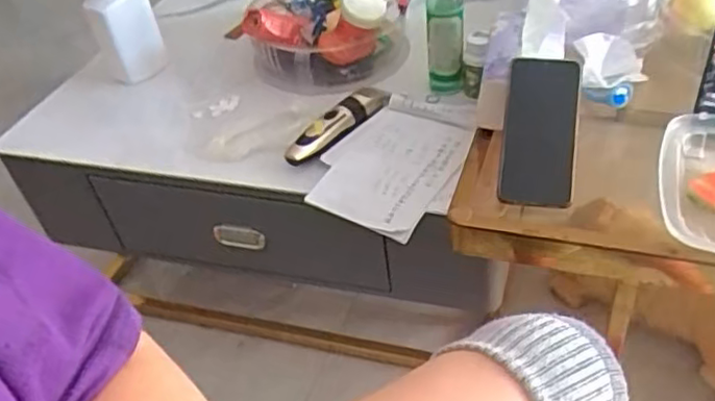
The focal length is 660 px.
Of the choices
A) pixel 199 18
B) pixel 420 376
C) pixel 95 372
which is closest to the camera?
pixel 95 372

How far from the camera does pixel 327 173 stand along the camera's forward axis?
0.831 m

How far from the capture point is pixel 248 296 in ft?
4.099

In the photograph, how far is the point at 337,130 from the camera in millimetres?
867

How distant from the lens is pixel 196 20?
122.9cm

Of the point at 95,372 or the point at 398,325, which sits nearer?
the point at 95,372

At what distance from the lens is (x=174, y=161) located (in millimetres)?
899

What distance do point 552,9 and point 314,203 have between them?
351 millimetres

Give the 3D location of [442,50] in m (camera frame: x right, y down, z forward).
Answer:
(0.118, -0.207, 0.913)

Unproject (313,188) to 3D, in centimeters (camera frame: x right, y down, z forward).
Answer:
(-5.2, -1.5, 81.5)

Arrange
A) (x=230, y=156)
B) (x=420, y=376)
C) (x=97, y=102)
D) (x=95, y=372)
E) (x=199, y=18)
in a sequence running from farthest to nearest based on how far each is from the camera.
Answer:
(x=199, y=18) > (x=97, y=102) > (x=230, y=156) > (x=420, y=376) > (x=95, y=372)

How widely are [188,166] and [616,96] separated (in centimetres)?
54.9

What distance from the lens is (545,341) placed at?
1.412ft

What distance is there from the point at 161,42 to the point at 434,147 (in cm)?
52.1

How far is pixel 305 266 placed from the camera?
908 millimetres

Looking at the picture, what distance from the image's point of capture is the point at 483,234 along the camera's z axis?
677 millimetres

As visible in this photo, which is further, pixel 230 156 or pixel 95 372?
pixel 230 156

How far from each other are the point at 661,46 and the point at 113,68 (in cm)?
80.4

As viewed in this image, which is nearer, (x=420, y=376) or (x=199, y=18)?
(x=420, y=376)

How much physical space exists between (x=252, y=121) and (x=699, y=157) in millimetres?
578

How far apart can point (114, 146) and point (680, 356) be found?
0.875m

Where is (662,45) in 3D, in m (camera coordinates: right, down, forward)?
(0.399, -0.204, 0.837)

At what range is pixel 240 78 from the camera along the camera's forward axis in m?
1.057
